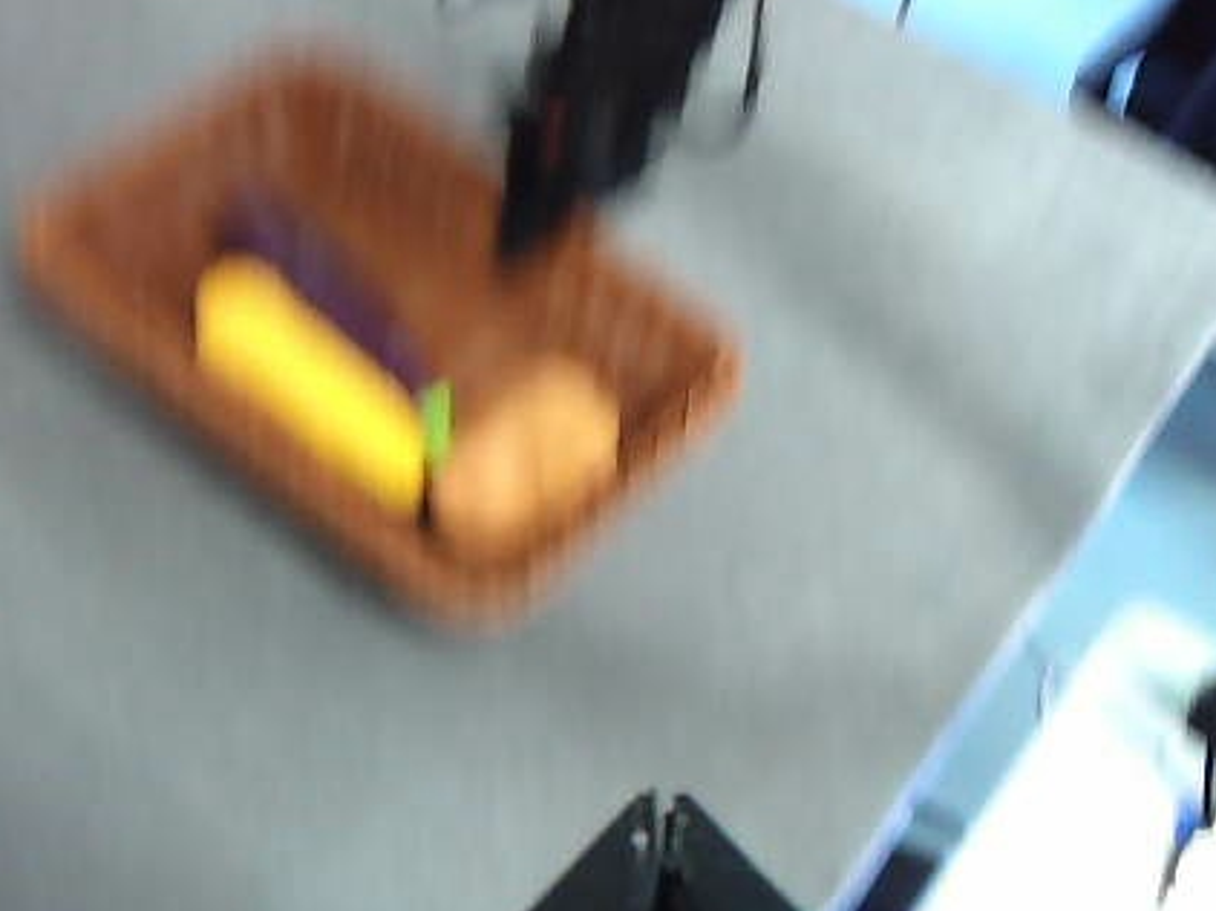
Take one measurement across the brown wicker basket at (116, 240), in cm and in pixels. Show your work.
Physical span ≈ 29.0 cm
Opposite edges: (152, 129), (615, 509)
Apparent span = √((615 − 152)² + (509 − 129)²) = 599 px
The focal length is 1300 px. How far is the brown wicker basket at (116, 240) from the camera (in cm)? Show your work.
Distance from the camera = focal length × physical span ÷ apparent span = 1300 × 29.0 ÷ 599 = 62.9 cm
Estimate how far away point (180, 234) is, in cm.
63.8
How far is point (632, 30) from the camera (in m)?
0.567
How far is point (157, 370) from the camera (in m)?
0.572
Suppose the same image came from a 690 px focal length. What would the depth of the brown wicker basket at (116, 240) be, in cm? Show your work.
Distance from the camera = focal length × physical span ÷ apparent span = 690 × 29.0 ÷ 599 = 33.4 cm
